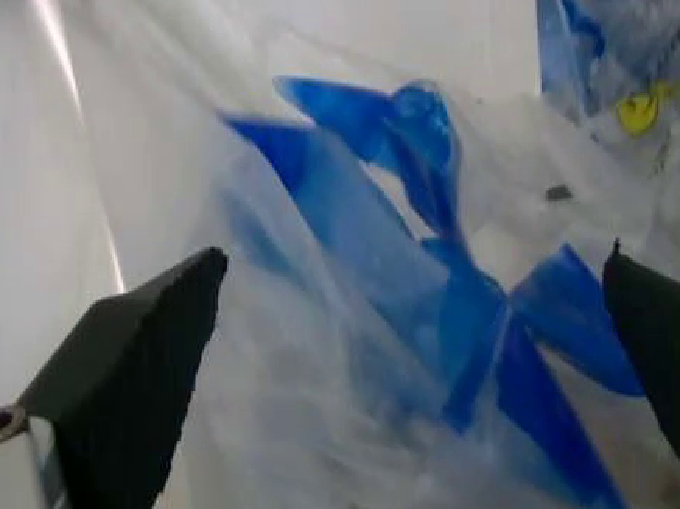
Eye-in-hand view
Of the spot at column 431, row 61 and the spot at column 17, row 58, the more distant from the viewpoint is the spot at column 431, row 61.
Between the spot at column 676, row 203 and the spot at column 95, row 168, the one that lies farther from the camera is the spot at column 676, row 203.
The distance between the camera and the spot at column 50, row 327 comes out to 0.25 meters.
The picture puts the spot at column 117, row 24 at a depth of 0.26 meters.
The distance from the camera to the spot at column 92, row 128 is 0.26 meters.
